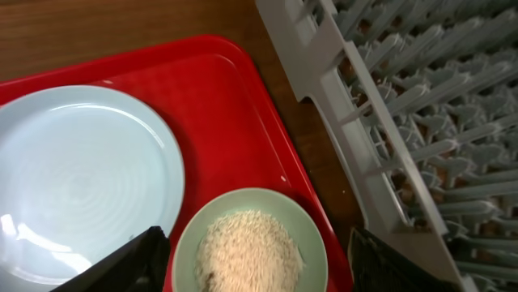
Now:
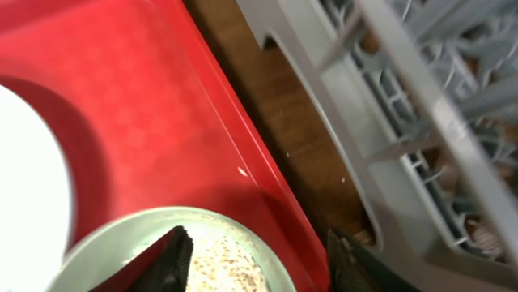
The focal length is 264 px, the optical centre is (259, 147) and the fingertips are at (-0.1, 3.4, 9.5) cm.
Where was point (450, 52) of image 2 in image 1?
[410, 121]
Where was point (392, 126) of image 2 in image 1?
[379, 158]
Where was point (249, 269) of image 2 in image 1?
[286, 238]
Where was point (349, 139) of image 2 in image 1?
[354, 163]
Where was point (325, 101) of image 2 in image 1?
[342, 141]
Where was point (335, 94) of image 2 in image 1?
[349, 137]
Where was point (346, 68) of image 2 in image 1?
[356, 124]
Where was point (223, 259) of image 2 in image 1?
[270, 230]
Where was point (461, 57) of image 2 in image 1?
[417, 125]
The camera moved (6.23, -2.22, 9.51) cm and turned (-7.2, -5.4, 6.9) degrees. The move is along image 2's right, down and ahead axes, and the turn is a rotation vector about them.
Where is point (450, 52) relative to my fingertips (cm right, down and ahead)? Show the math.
In image 1: (410, 121)
Lens distortion: small
Corrected for the turn = (410, 121) rotated by (7.2, 5.4, -6.9) degrees = (443, 63)
Disparity in y = 63 − 52 = 11 px
Pixels from centre = 63 − 147 = -84 px
Depth = (focal length × move down − pixels from centre × move ahead) / disparity = (264 × (-2.22) − (-84) × 9.51) / 11 = (-586.08 − (-798.84)) / 11 = 212.76 / 11 = 19.3 cm
Right of the camera ≈ 14.2 cm
Down from the camera ≈ -7.1 cm
Offset = (right, down, depth) − fingertips = (14.2, -7.1, 19.3) − (-0.1, 3.4, 9.5) = (14.3, -10.5, 9.8) cm
Would the fingertips close on that exact spot? no
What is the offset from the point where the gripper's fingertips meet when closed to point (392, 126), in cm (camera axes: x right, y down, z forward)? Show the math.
In image 1: (379, 158)
Lens distortion: small
Corrected for the turn = (379, 158) rotated by (7.2, 5.4, -6.9) degrees = (410, 108)
Disparity in x = 410 − 392 = 18 px
Pixels from centre = 410 − 259 = 151 px
Depth = (focal length × move right − pixels from centre × move ahead) / disparity = (264 × 6.23 − 151 × 9.51) / 18 = (1644.72 − 1436.01) / 18 = 208.71 / 18 = 11.6 cm
Right of the camera = (x − centre x) × depth / focal length = (392 − 259) × 11.6 / 264 = 5.8 cm
Down from the camera = (y − centre y) × depth / focal length = (126 − 147) × 11.6 / 264 = -0.9 cm
Offset = (right, down, depth) − fingertips = (5.8, -0.9, 11.6) − (-0.1, 3.4, 9.5) = (5.9, -4.3, 2.1) cm
Would the fingertips close on that exact spot? no
